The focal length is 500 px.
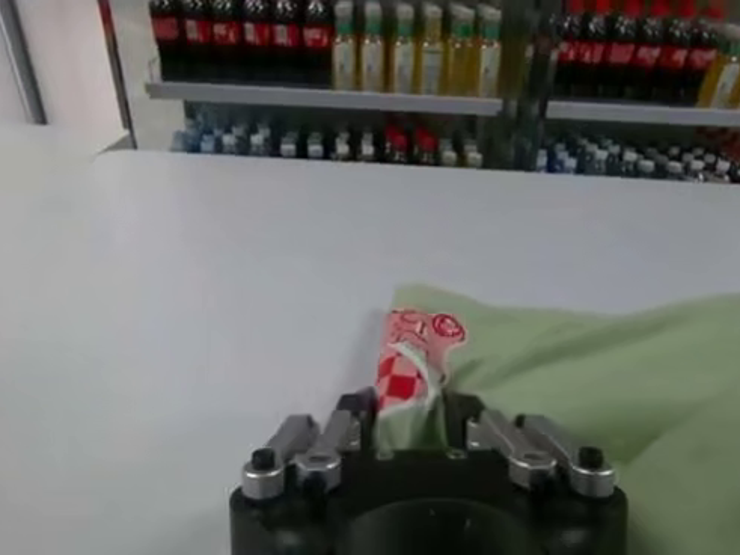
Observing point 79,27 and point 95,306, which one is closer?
point 95,306

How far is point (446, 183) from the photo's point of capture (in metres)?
0.492

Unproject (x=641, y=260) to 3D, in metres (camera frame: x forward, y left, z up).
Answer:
(0.375, -0.208, 0.013)

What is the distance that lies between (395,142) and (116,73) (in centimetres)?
68.6

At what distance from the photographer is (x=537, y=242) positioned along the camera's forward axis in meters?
0.392

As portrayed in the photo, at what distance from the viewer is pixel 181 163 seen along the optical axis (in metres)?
0.504

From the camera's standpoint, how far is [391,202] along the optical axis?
0.445 metres

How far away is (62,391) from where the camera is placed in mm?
234

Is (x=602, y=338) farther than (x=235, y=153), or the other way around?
(x=235, y=153)

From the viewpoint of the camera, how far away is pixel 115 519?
0.596 ft

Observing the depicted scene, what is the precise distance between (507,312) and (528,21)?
42.54 inches

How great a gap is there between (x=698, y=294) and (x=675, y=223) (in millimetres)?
125

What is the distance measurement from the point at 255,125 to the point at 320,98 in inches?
12.15

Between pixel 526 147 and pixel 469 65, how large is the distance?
0.251 m

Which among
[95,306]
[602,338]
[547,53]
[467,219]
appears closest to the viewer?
[602,338]

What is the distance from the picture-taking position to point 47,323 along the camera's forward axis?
0.276m

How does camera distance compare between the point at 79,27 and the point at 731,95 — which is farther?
the point at 79,27

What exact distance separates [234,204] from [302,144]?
3.486 feet

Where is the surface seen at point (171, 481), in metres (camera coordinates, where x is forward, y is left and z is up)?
(0.196, 0.079, -0.081)

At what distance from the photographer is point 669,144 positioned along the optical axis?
5.037 feet

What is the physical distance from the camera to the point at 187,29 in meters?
1.205

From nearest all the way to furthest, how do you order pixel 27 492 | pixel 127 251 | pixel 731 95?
pixel 27 492 < pixel 127 251 < pixel 731 95

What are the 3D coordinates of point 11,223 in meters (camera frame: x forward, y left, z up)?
(0.375, 0.268, 0.040)
